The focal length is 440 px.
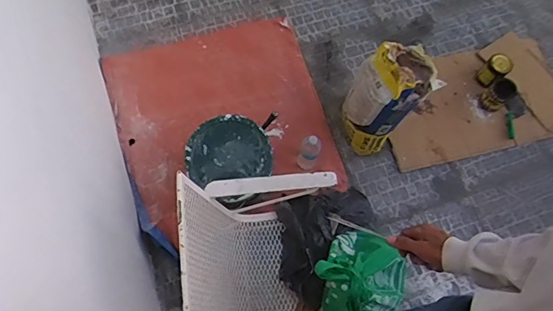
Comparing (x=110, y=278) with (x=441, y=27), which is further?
(x=441, y=27)

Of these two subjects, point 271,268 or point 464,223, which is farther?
point 464,223

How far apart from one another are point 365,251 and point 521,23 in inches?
62.88

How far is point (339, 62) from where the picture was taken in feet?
6.687

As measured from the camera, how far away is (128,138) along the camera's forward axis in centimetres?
182.4

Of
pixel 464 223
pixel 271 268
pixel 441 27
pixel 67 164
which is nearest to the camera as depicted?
pixel 271 268

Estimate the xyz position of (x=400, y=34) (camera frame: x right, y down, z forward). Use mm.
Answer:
(619, -605, 2222)

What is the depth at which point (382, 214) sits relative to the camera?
1816mm

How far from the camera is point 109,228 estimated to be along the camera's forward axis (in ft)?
5.351

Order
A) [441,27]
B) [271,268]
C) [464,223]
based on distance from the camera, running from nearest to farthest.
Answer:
[271,268] → [464,223] → [441,27]

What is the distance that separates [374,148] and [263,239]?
0.702 metres

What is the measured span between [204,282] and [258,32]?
1278 millimetres

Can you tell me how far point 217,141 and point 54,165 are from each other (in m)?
0.617

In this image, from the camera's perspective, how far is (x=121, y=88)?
73.40 inches

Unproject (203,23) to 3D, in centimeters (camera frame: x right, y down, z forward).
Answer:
(-34.2, -62.1, 208.0)

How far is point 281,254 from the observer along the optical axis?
1.446 metres

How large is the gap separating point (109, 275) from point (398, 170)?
1228 millimetres

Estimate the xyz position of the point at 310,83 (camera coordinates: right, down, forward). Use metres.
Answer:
(0.152, -0.324, 2.008)

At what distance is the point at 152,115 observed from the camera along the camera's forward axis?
1.867 metres

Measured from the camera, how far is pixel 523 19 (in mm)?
2210

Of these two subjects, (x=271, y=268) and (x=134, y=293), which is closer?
(x=271, y=268)

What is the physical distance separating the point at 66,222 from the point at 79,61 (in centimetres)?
63.9

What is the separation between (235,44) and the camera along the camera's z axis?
77.98 inches
